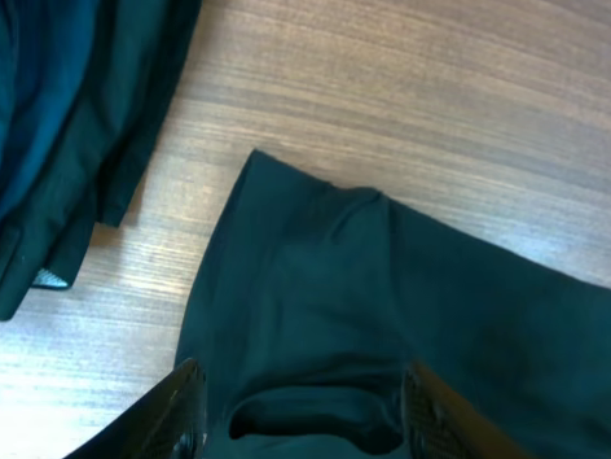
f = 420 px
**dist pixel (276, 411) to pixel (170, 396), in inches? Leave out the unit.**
10.3

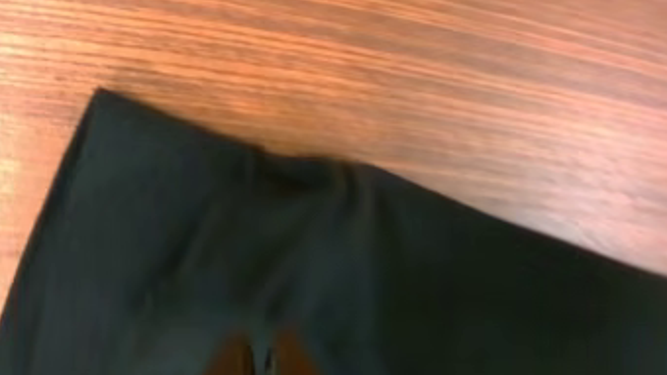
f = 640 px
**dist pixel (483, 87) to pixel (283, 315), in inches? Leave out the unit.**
4.8

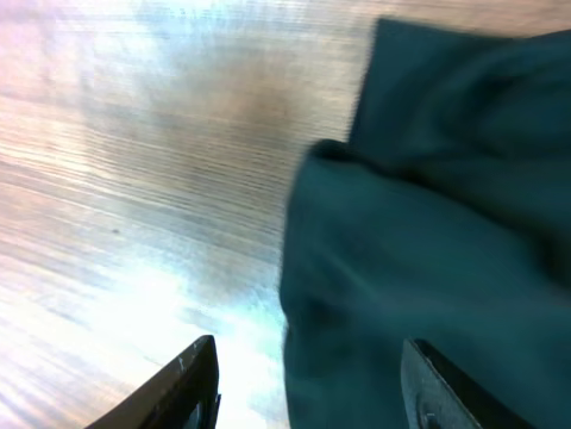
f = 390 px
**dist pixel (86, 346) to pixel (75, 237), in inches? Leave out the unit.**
3.6

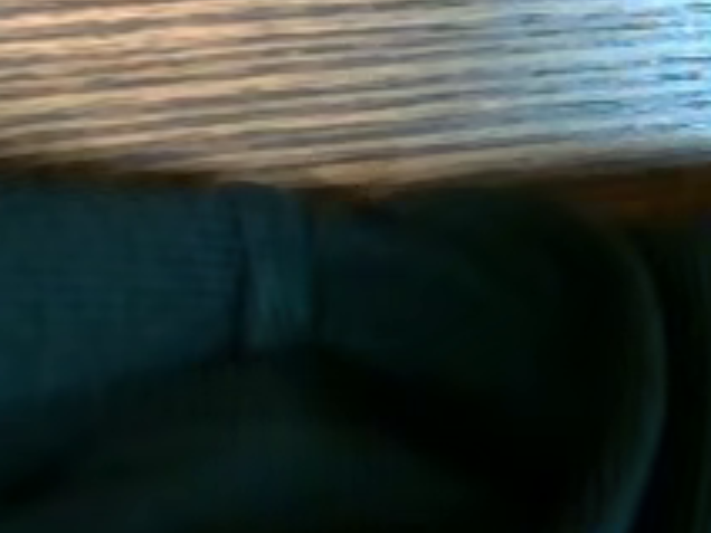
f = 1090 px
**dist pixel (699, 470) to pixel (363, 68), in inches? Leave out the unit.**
1.9

